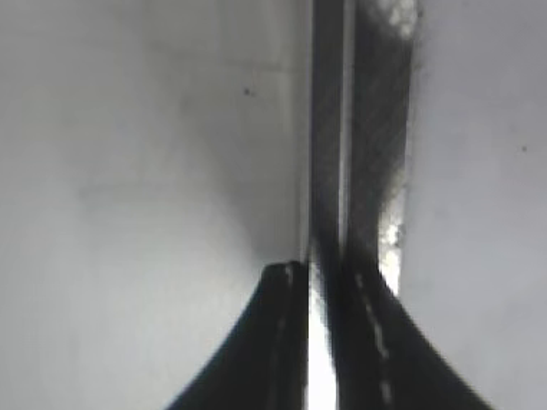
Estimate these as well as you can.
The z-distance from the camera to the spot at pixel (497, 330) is 139 mm.
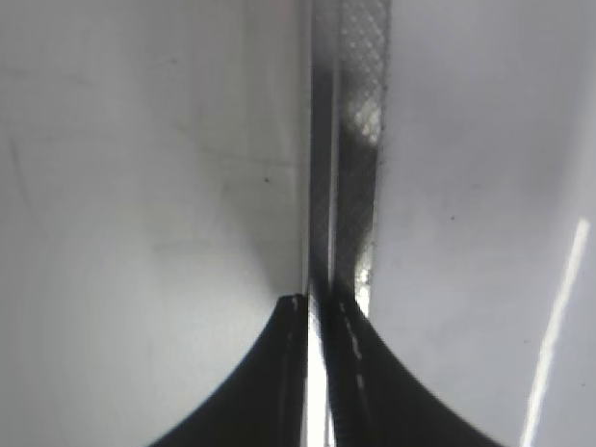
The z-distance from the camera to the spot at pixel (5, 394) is 135 mm.
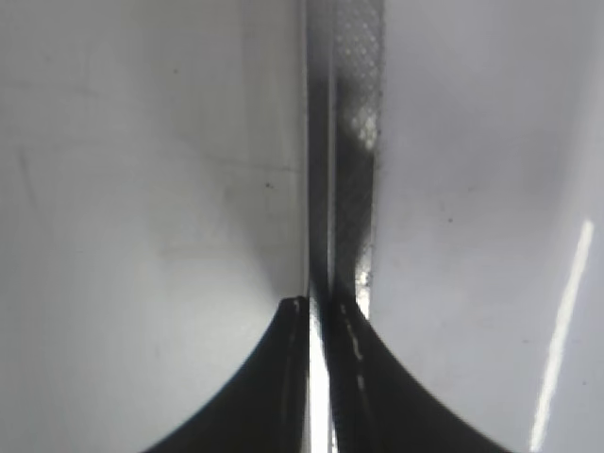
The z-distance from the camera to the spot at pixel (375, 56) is 106 mm.
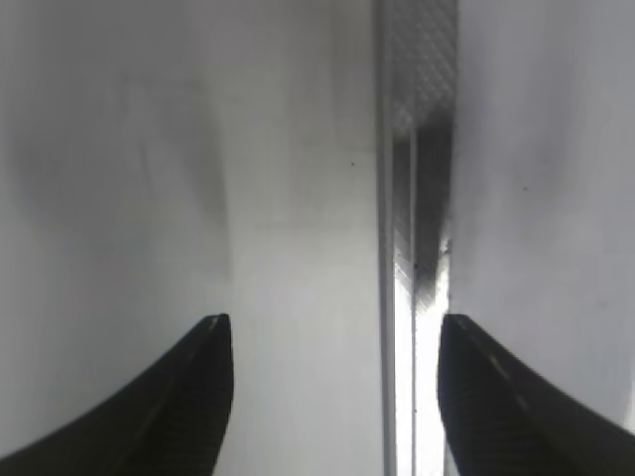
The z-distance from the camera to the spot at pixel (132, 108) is 133 mm.
